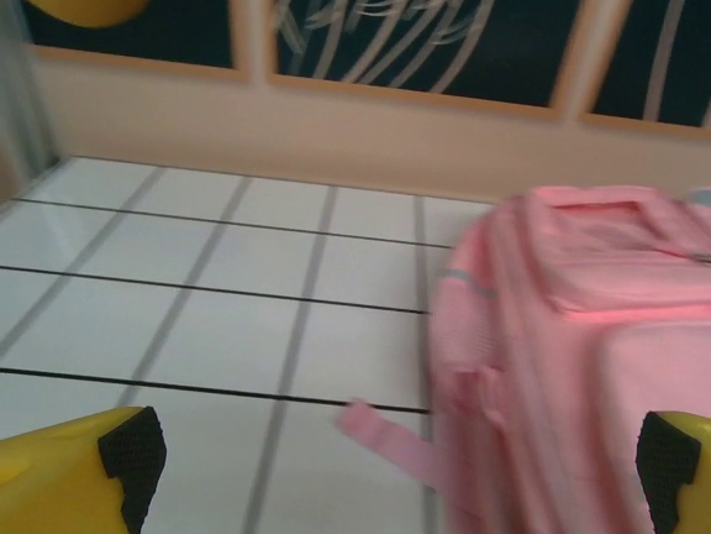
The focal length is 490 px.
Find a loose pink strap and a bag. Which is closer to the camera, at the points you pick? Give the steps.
Loose pink strap: pixel (383, 434), depth ≈ 31.8 cm
Bag: pixel (614, 325), depth ≈ 26.5 cm
Comparison: 26.5 < 31.8
Answer: bag
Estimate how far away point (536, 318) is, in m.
0.285
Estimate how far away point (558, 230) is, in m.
0.347
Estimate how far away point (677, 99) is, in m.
0.534
